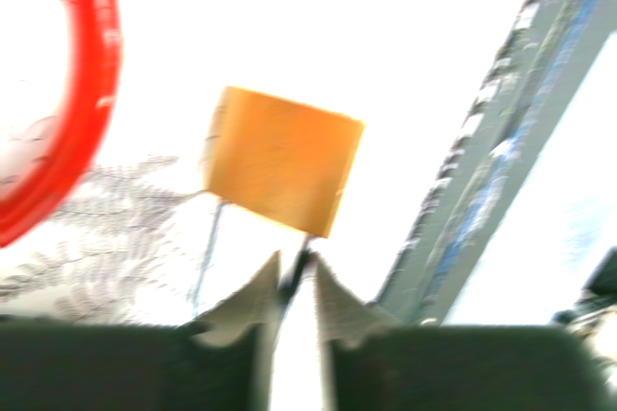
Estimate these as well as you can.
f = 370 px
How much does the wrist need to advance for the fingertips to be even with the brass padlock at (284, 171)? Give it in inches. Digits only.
0.6
